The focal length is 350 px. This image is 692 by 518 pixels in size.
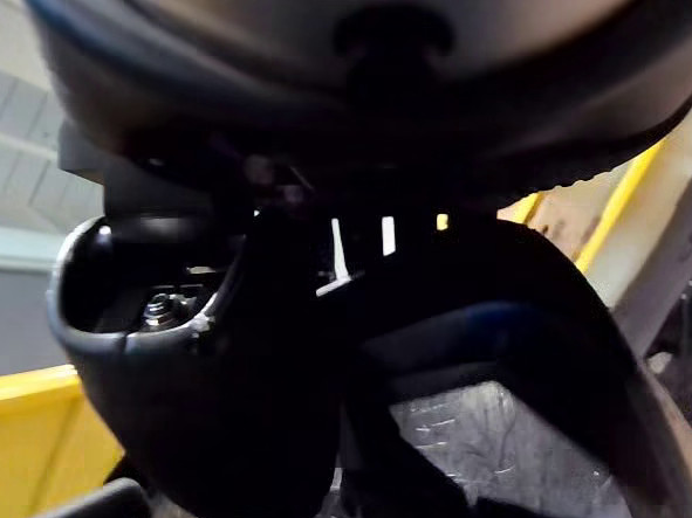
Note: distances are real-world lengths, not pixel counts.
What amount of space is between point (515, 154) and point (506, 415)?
0.224 ft

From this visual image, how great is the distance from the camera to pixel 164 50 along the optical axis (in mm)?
49

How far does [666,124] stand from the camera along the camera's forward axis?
2.48 inches

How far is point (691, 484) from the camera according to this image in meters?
0.07

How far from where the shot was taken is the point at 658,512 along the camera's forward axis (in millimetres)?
73

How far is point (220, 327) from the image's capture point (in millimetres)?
64

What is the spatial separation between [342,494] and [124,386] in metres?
0.06

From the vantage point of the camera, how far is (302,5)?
1.76 inches

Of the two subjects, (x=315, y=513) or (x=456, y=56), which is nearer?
(x=456, y=56)

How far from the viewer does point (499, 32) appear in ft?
0.16

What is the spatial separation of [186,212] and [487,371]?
0.07 m

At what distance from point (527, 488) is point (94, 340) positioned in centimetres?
10.3

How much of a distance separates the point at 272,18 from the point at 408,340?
0.07 m

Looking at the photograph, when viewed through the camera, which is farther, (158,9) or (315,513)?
(315,513)

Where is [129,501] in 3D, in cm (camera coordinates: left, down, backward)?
(5.0, 5.6, -8.1)

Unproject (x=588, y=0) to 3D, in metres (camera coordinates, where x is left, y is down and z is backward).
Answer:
(-0.031, -0.033, -0.044)

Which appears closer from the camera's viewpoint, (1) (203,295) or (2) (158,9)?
(2) (158,9)

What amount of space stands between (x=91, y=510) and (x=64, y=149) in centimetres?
7.7

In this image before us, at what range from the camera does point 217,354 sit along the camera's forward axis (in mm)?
63

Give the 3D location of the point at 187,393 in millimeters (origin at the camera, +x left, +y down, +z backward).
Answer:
(29, 25, -65)

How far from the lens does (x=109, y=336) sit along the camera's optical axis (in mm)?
66
